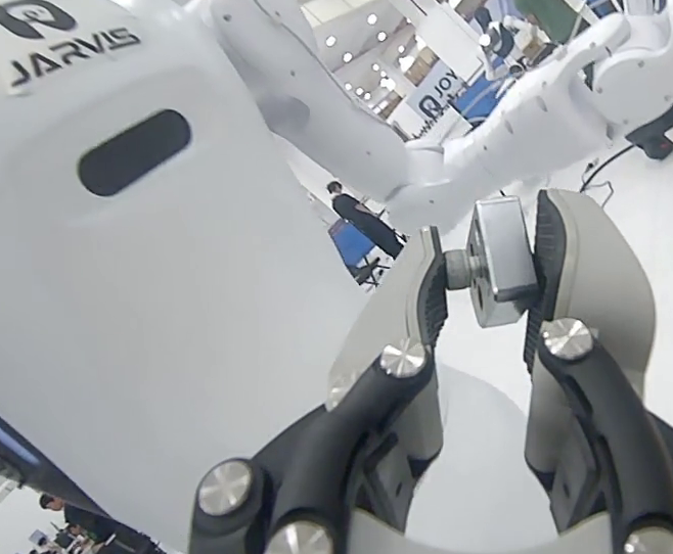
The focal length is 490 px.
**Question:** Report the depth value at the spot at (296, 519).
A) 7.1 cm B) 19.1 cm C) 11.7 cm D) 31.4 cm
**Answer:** A)

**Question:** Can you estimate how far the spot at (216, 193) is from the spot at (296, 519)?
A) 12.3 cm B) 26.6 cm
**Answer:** B)

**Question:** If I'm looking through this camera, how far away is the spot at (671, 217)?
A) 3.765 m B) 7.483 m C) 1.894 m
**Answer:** C)

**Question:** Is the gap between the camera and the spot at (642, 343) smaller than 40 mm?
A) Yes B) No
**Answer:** B)

